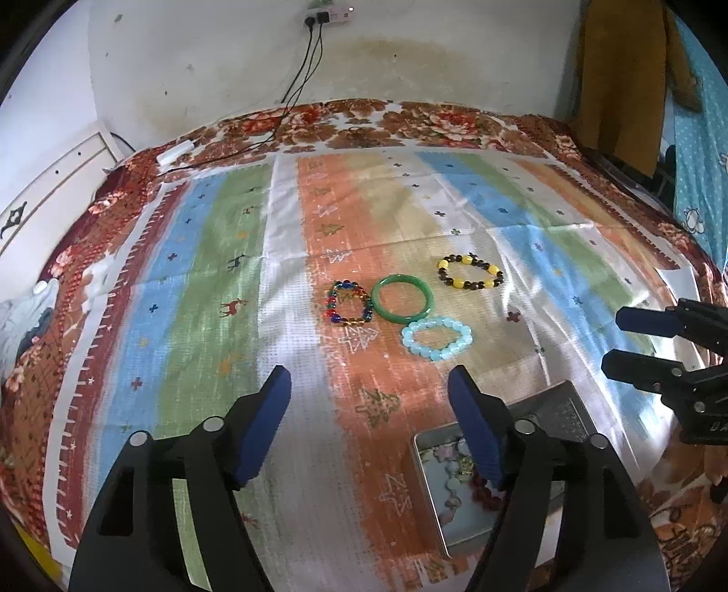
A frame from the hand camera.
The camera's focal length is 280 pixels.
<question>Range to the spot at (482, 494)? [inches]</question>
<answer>6.9 in</answer>
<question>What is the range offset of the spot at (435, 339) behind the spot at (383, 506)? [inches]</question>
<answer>4.6 in</answer>
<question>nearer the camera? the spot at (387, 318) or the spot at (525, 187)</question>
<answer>the spot at (387, 318)</answer>
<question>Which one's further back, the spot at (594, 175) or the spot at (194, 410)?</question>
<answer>the spot at (594, 175)</answer>
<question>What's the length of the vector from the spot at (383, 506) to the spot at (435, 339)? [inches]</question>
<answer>6.9 in</answer>
